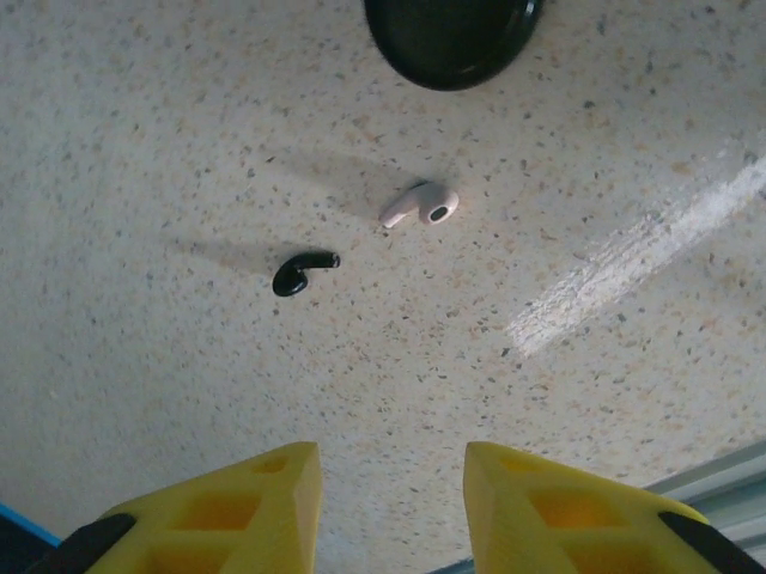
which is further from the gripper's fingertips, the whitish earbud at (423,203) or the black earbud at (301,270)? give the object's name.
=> The black earbud
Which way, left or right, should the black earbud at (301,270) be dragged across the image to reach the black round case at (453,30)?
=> Right
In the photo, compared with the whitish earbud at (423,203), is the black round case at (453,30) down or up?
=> Up
